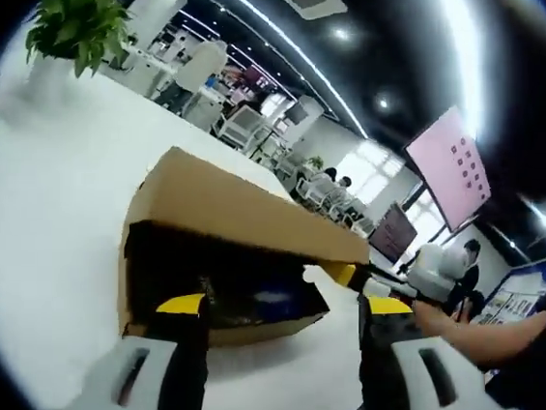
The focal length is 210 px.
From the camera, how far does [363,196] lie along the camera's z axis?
4.81 meters

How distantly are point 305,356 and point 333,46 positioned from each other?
158.97 inches

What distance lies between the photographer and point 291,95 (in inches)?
245.36

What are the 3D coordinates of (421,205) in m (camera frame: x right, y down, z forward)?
(3.485, 0.002, 3.860)

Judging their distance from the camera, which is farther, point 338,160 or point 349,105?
point 338,160

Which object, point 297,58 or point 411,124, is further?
point 297,58

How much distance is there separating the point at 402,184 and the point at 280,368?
5237mm

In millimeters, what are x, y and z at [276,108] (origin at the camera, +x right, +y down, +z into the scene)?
(111, -3234, 6328)

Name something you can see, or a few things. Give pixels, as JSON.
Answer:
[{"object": "brown cardboard shoe box", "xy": [143, 262]}]

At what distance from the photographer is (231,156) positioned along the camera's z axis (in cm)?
94.8

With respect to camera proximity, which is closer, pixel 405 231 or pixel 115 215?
pixel 115 215

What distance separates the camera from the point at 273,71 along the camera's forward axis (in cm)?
566.9

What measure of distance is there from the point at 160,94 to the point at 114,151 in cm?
246.0

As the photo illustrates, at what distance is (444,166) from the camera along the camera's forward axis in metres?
0.63

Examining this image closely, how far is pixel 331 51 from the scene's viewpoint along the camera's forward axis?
2879mm

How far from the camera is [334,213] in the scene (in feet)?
14.34

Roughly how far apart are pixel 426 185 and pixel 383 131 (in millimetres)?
4635

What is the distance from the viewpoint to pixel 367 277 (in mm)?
209
